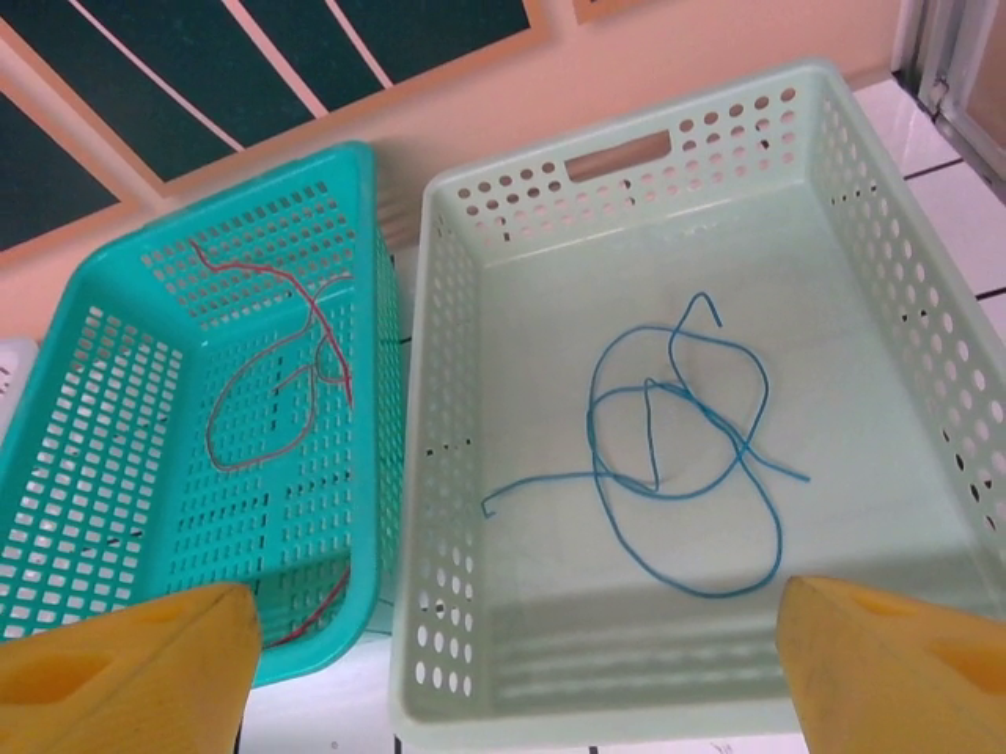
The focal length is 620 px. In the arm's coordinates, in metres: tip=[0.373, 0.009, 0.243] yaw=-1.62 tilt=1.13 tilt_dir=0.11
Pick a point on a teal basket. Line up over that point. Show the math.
Teal basket: at (120, 514)
Going straight down, the gripper lands at: (662, 735)
Error right in the image ~ -0.350 m
Error up in the image ~ 0.153 m
Image right, in the arm's axes = (cos(yaw), sin(yaw)) = (cos(-1.62), sin(-1.62)) = (-0.049, -0.999)
Image up, in the arm's axes = (-sin(yaw), cos(yaw)) = (0.999, -0.049)
Move = error right * image right + error up * image up = -0.350 * (-0.049, -0.999) + 0.153 * (0.999, -0.049) = (0.170, 0.342) m
Target = tip + move = (0.373, 0.009) + (0.170, 0.342) = (0.543, 0.351) m
Distance to move = sqrt(0.170**2 + 0.342**2) = 0.382 m
Lined up before the move (within 0.02 m)? 0.382 >= 0.02, so no
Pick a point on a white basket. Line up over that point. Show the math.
White basket: at (536, 636)
Going straight down, the gripper lands at: (662, 735)
Error right in the image ~ -0.067 m
Error up in the image ~ 0.057 m
Image right, in the arm's axes = (cos(yaw), sin(yaw)) = (cos(-1.62), sin(-1.62)) = (-0.049, -0.999)
Image up, in the arm's axes = (-sin(yaw), cos(yaw)) = (0.999, -0.049)
Move = error right * image right + error up * image up = -0.067 * (-0.049, -0.999) + 0.057 * (0.999, -0.049) = (0.060, 0.064) m
Target = tip + move = (0.373, 0.009) + (0.060, 0.064) = (0.433, 0.073) m
Distance to move = sqrt(0.060**2 + 0.064**2) = 0.088 m
Lined up before the move (within 0.02 m)? 0.088 >= 0.02, so no
